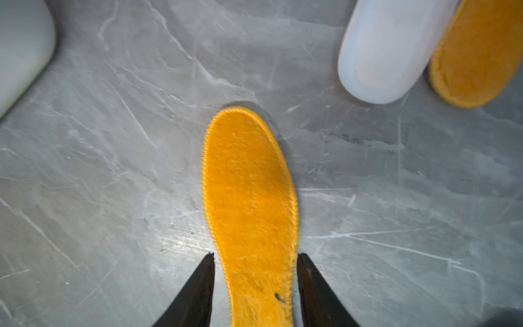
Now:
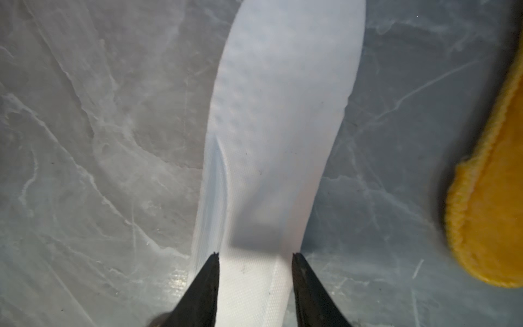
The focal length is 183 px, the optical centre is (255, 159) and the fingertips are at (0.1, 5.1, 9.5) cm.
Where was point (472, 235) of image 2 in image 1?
[445, 61]
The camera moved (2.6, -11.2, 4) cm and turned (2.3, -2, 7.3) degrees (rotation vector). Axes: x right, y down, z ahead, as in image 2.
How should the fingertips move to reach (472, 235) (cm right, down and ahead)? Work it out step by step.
In image 1: (445, 61)
Lens distortion: small
Corrected for the turn = (445, 61) rotated by (-2.3, 2, -7.3) degrees = (440, 43)
Disparity in y = 43 − 235 = -192 px
Pixels from centre = 43 − 159 = -116 px
Depth = (focal length × move down − pixels from centre × move ahead) / disparity = (183 × (-11.2) − (-116) × 4) / (-192) = (-2049.6 − (-464)) / (-192) = -1585.6 / (-192) = 8.3 cm
Right of the camera ≈ 9.8 cm
Down from the camera ≈ 3.2 cm
From the fingertips = (right, down, depth) − fingertips = (9.8, 3.2, 8.3) − (0.1, 5.1, 9.5) = (9.7, -1.9, -1.2) cm
Would closing now pinch that exact spot? no
